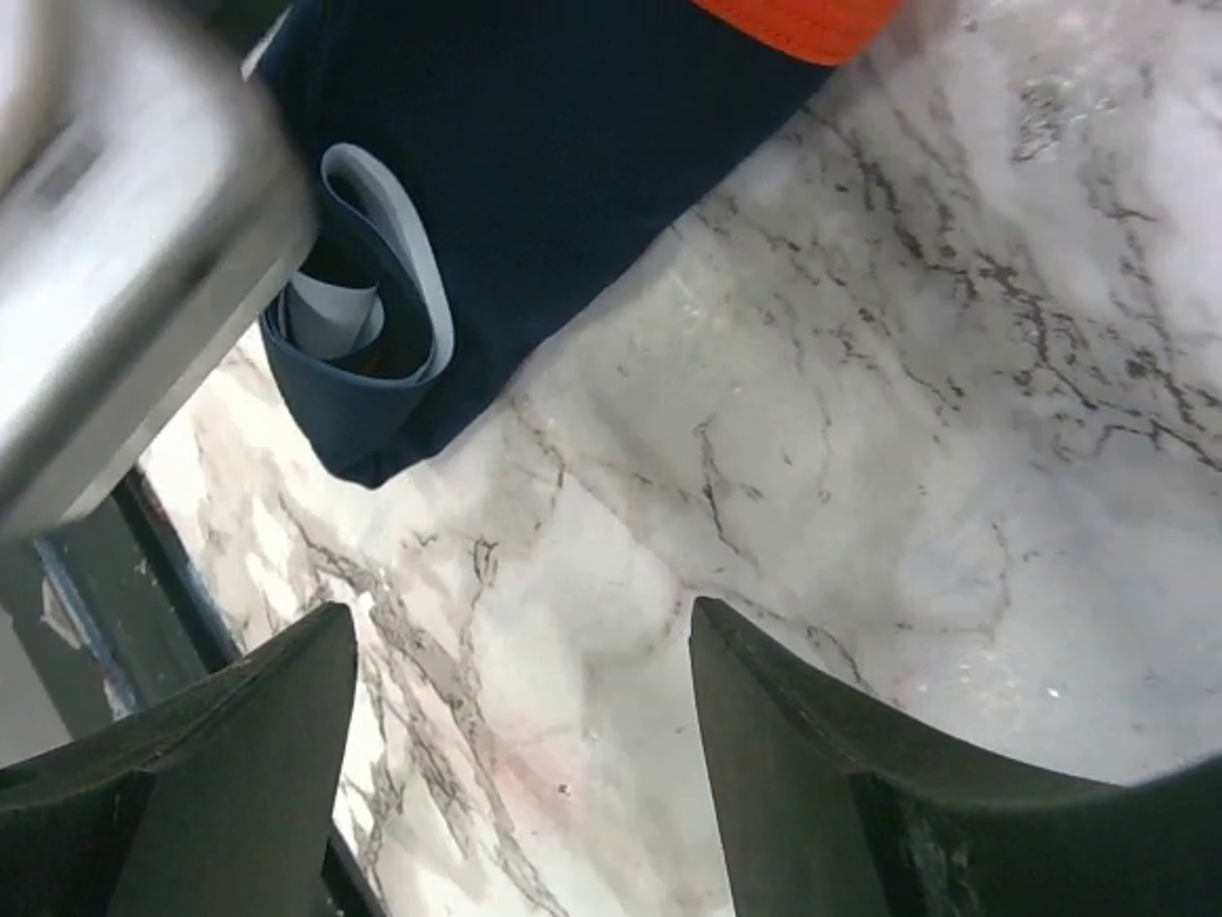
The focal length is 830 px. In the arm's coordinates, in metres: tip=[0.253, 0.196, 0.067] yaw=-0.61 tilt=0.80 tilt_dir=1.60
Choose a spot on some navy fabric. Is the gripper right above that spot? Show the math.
Navy fabric: pixel (550, 131)
Where the gripper would land: (650, 540)
Offset right in the picture ≈ -0.017 m
Offset up in the picture ≈ 0.088 m
Picture right, in the arm's axes = (cos(yaw), sin(yaw)) = (cos(-0.61), sin(-0.61)) = (0.820, -0.573)
Picture up, in the arm's axes = (-sin(yaw), cos(yaw)) = (0.573, 0.820)
Move = offset right · picture right + offset up · picture up = -0.017 · (0.820, -0.573) + 0.088 · (0.573, 0.820) = (0.036, 0.082) m
Goal = tip + move = (0.253, 0.196) + (0.036, 0.082) = (0.289, 0.278) m
Length of the move = √(0.036² + 0.082²) = 0.090 m
Lined up (within 0.02 m)? 0.090 ≥ 0.02, so no
